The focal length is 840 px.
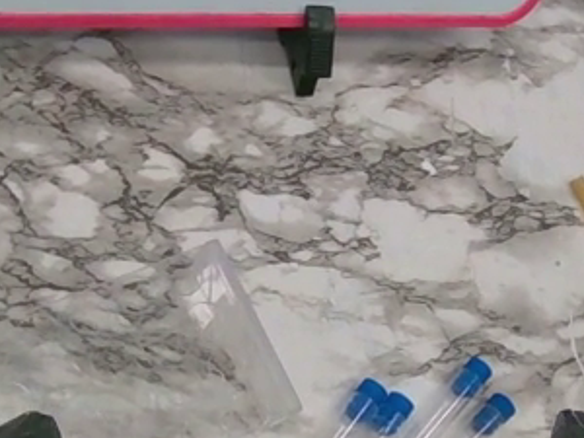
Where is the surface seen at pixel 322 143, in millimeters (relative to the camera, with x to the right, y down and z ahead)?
(15, -35, 406)

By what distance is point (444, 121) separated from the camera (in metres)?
0.434

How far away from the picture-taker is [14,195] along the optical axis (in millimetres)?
353

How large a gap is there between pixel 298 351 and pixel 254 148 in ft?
0.316

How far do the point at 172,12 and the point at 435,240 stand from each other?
15.6cm

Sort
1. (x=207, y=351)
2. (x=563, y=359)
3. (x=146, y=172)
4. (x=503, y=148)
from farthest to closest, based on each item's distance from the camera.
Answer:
1. (x=503, y=148)
2. (x=563, y=359)
3. (x=146, y=172)
4. (x=207, y=351)

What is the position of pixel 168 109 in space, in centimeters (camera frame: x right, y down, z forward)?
(-5.4, -4.7, 38.9)

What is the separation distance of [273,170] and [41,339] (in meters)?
0.128

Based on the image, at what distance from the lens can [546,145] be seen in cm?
44.8

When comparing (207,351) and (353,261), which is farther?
(353,261)

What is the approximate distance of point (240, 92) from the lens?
1.325ft

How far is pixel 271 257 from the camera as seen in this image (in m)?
0.375

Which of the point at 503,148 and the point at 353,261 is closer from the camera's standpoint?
the point at 353,261

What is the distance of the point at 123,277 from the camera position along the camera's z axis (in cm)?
35.2

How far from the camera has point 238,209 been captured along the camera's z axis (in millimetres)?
380

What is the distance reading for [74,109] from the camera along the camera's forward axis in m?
0.376

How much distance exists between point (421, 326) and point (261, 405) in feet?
0.282

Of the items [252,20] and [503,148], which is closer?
[252,20]

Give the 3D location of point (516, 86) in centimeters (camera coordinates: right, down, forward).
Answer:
(12.1, -7.0, 45.8)

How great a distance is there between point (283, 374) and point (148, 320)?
60 mm

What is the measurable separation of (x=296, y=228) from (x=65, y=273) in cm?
10.3

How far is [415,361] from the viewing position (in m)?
0.376

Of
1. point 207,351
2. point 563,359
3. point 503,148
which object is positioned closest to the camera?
point 207,351
